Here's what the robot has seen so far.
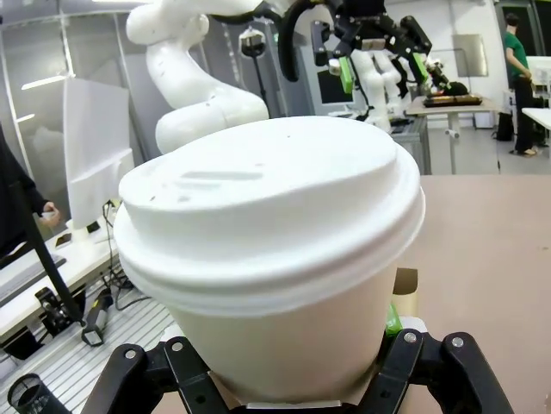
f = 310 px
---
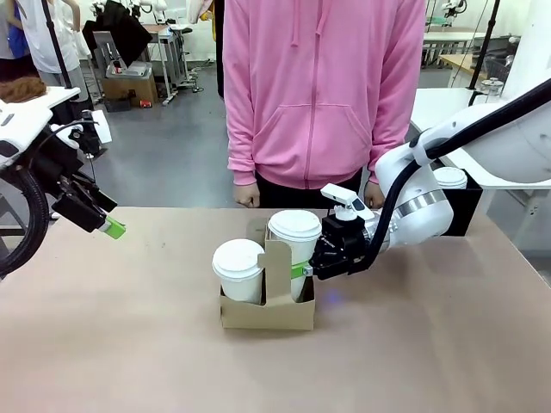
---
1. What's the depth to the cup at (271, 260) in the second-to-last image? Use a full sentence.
The depth at the cup at (271, 260) in the second-to-last image is 0.06 meters.
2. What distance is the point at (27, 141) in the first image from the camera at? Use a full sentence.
The depth at the point at (27, 141) in the first image is 1.80 meters.
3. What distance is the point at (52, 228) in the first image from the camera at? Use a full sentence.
In camera coordinates, the point at (52, 228) in the first image has a depth of 1.15 meters.
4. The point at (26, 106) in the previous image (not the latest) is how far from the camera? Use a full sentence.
Seen from the camera, the point at (26, 106) in the previous image (not the latest) lies at a depth of 1.74 meters.
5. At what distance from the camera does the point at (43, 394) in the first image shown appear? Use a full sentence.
The distance between the camera and the point at (43, 394) in the first image shown comes out to 0.34 meters.
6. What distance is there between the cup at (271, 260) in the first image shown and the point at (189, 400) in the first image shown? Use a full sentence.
The distance separating the cup at (271, 260) in the first image shown and the point at (189, 400) in the first image shown is roughly 0.06 meters.
